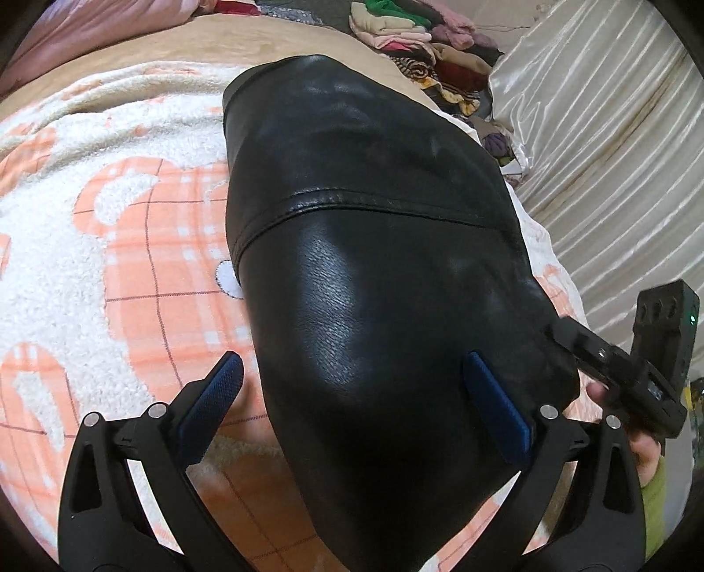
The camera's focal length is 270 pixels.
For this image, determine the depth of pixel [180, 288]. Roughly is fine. 14 cm from the camera.
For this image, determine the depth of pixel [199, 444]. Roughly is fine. 7 cm from the camera.
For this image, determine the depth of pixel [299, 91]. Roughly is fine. 12 cm from the camera.
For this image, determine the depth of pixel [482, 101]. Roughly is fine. 134 cm from the camera.
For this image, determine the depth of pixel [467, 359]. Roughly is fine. 10 cm from the camera.
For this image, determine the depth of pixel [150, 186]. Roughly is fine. 16 cm from the camera.
